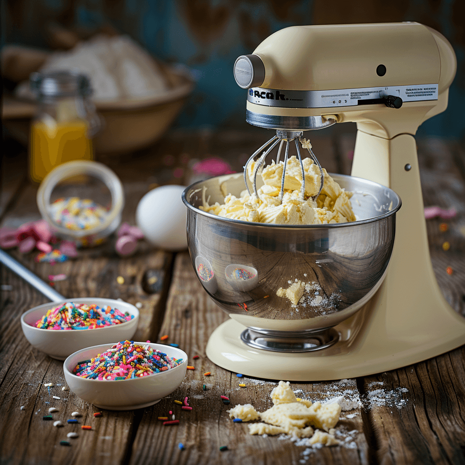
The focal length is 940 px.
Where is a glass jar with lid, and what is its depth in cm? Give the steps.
Position in the image: (61, 121)
Edge pixels: (40, 181), (69, 71)
Size in the image = sqrt((69 - 40)^2 + (181 - 71)^2) = 114 px
True size ≈ 15.9 cm
Depth = focal length * true size / size in the image = 940 * 15.9 / 114 = 131.1 cm
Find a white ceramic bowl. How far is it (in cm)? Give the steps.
Position in the image: (124, 387)
Edge pixels: (68, 383), (183, 378)
Size in the image = sqrt((183 - 68)^2 + (383 - 378)^2) = 115 px
True size ≈ 9.1 cm
Depth = focal length * true size / size in the image = 940 * 9.1 / 115 = 74.4 cm
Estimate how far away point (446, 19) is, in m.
1.546
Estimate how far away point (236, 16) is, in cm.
158.8
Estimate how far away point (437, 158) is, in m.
1.465
